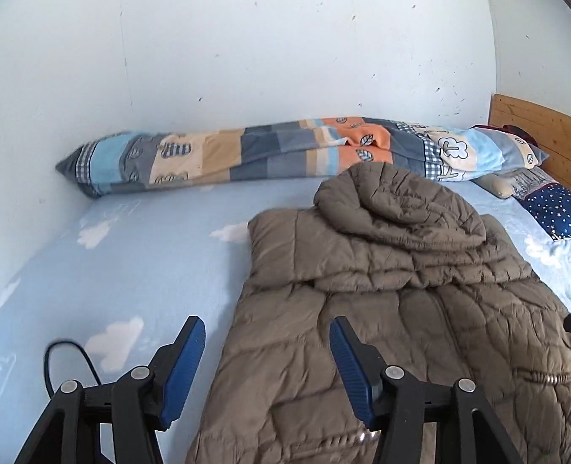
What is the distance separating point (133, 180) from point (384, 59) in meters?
1.179

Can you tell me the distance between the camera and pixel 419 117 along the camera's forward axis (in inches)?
43.44

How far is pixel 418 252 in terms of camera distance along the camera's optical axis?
311mm

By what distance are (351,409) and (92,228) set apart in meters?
0.721

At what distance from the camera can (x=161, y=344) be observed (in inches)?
10.91

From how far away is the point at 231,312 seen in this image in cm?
32.6

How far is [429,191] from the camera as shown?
40.1cm

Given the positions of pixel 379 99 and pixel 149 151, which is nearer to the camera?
pixel 149 151

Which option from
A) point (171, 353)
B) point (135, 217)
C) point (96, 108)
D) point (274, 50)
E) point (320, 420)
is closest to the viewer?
point (171, 353)

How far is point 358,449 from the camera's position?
0.476 feet

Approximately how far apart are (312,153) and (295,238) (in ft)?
1.502

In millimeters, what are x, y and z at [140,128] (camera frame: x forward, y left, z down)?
(1098, 720, -547)

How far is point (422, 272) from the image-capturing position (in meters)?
0.307

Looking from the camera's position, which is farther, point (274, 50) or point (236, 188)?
point (274, 50)

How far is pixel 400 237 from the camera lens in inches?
12.34

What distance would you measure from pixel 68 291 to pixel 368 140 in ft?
2.837

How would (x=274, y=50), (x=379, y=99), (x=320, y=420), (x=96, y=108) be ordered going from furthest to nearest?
(x=379, y=99) > (x=274, y=50) > (x=96, y=108) > (x=320, y=420)

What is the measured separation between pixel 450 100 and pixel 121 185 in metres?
1.548

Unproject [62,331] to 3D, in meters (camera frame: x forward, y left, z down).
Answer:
(0.273, 0.351, 0.149)

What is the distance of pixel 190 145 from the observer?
73.9 centimetres

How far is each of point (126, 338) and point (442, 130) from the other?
3.638 feet

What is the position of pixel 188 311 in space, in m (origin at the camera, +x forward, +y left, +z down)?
(0.328, 0.133, 0.108)

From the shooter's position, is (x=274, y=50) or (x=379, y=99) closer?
(x=274, y=50)
